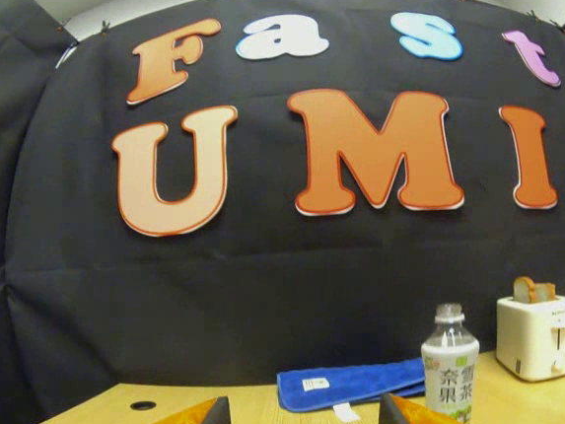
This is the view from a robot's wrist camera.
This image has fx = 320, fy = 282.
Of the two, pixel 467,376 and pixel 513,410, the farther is pixel 513,410.
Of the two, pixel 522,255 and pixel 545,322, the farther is pixel 522,255.
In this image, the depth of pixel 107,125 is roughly 68.3 cm.
